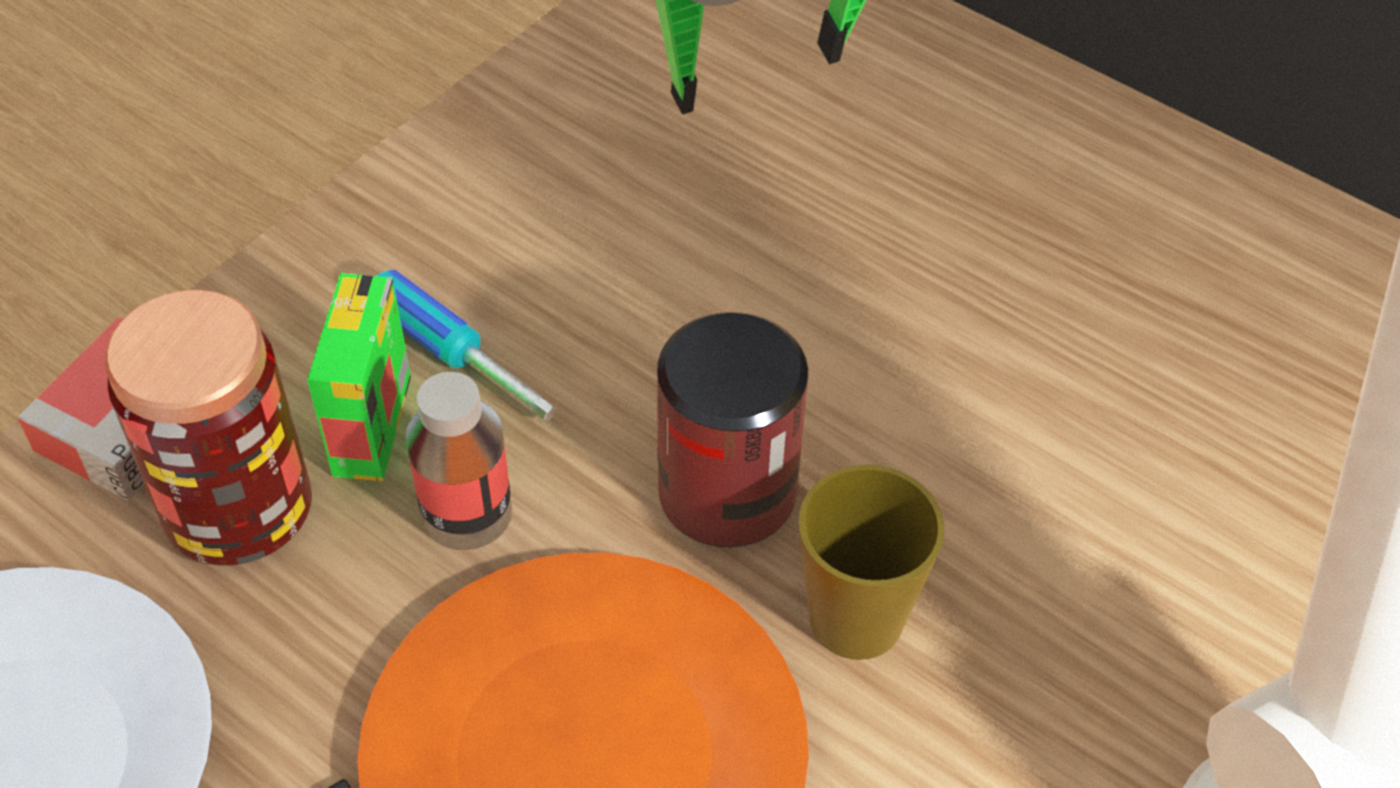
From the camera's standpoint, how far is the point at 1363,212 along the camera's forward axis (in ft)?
3.54

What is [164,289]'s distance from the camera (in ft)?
6.38

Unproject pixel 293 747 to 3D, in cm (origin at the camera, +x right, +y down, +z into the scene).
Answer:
(-19.6, 17.0, 85.1)

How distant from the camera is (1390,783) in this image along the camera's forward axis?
0.68 meters

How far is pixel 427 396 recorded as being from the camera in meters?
0.86

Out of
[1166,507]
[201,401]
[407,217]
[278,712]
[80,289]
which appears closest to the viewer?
[201,401]

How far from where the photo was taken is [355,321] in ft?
2.97

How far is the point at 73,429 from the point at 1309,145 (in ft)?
2.43

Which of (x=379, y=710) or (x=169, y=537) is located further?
(x=169, y=537)

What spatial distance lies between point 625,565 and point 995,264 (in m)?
0.31

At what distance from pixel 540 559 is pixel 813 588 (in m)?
0.15

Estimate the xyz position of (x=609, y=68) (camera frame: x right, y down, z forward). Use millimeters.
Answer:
(-59, -212, 1152)

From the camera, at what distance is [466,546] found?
91.9 cm

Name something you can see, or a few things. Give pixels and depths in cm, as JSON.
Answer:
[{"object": "jar", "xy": [209, 426], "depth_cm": 82.2}, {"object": "bottle", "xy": [458, 464], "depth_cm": 86.6}]

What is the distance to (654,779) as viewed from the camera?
2.753ft

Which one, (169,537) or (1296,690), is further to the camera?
(169,537)

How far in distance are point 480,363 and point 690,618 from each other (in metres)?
0.20

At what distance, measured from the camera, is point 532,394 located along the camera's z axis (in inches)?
37.90
